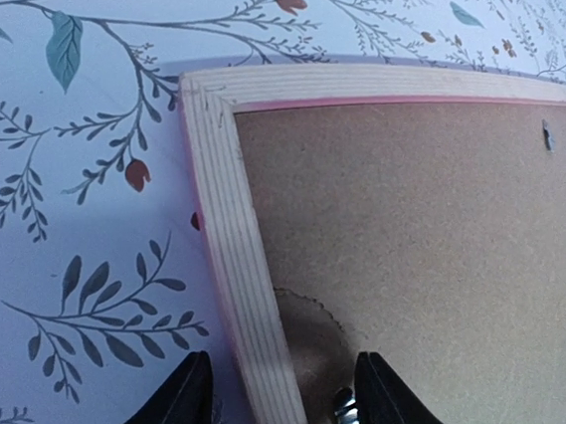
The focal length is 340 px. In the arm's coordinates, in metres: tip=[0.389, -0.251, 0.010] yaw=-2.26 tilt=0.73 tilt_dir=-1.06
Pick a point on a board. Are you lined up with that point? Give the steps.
Board: at (435, 247)
Going straight down, the gripper lands at: (283, 369)
Gap right in the image ≈ 0.060 m
Gap up in the image ≈ 0.037 m
Image right, in the arm's axes = (cos(yaw), sin(yaw)) = (cos(-2.26), sin(-2.26)) = (-0.636, -0.772)
Image up, in the arm's axes = (-sin(yaw), cos(yaw)) = (0.772, -0.636)
Move = gap right * image right + gap up * image up = 0.060 * (-0.636, -0.772) + 0.037 * (0.772, -0.636) = (-0.010, -0.070) m
Goal = tip + move = (0.389, -0.251) + (-0.010, -0.070) = (0.379, -0.321) m
Length of the move = sqrt((-0.010)^2 + (-0.070)^2) = 0.071 m
Lined up (within 0.02 m)? 0.071 >= 0.02, so no
